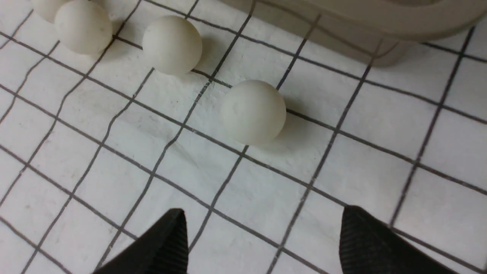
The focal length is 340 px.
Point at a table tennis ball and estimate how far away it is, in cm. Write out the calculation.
Location: (171, 41)
Edges: (142, 45), (202, 45)
Span in pixels = 202 - 142 = 60 px
Actual span ≈ 4.3 cm
Depth = focal length × actual span / span in pixels = 340 × 4.3 / 60 = 24.4 cm
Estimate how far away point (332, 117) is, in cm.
23.9
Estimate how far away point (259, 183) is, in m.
0.23
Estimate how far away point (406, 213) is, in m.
0.21
